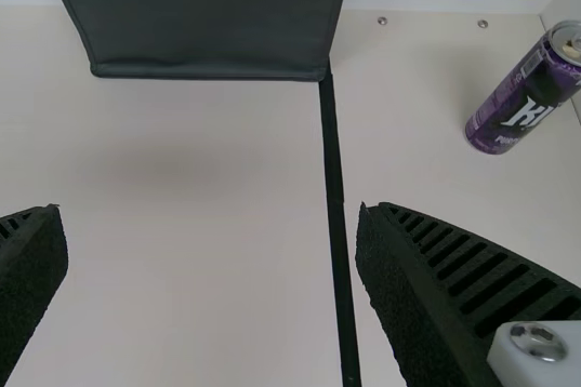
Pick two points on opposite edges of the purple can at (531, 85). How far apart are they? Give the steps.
Actual span ≈ 5.4 cm
Edges: (514, 68), (554, 109)
Span in the image = √((554 − 514)² + (109 − 68)²) = 57 px
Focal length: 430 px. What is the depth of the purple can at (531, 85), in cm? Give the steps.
Depth = focal length × actual span ÷ span in the image = 430 × 5.4 ÷ 57 = 40.7 cm
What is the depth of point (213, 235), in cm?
45.2
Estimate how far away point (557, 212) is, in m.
0.47
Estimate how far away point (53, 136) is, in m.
0.50
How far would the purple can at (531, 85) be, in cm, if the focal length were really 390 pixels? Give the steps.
Depth = focal length × actual span ÷ span in the image = 390 × 5.4 ÷ 57 = 36.9 cm
